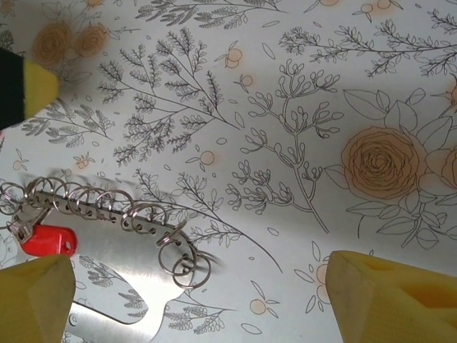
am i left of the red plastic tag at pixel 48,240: no
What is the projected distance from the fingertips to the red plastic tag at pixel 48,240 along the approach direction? roughly 0.107 m
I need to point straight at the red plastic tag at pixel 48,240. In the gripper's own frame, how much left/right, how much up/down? left: 0.104 m; down: 0.084 m
